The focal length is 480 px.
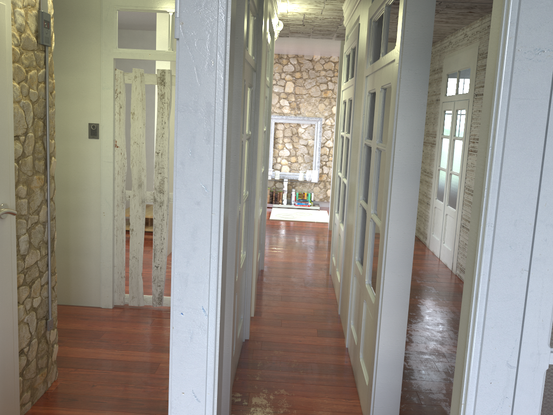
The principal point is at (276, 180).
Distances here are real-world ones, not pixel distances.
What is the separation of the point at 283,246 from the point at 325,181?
3309mm

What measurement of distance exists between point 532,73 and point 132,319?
372 cm

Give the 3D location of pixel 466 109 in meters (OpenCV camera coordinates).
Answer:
(2.25, -0.84, 5.67)

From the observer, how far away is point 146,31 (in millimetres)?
7448

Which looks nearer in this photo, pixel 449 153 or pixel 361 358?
pixel 361 358

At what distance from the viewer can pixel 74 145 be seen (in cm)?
410

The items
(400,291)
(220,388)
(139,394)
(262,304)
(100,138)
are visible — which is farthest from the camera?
(262,304)

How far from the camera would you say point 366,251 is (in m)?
3.09

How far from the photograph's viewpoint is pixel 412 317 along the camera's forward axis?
440cm

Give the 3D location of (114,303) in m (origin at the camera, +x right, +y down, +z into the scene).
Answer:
(-1.46, 1.10, 4.31)

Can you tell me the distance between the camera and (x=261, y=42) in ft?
11.5

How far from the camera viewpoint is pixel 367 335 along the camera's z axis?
295 cm

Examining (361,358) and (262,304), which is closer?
(361,358)

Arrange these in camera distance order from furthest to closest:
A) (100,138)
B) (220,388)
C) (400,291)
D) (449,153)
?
(449,153)
(100,138)
(400,291)
(220,388)

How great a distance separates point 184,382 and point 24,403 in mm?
2016

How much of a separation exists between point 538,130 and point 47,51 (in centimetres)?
258

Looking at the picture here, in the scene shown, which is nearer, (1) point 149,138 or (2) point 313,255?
(2) point 313,255

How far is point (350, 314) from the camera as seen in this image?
3.69 metres

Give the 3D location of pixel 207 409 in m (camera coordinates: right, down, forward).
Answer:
(-0.19, 0.63, 1.31)

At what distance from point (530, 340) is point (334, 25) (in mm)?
5584

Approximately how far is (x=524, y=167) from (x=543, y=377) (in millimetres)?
573

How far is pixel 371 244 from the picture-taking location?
3.02 meters

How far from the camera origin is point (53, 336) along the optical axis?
119 inches
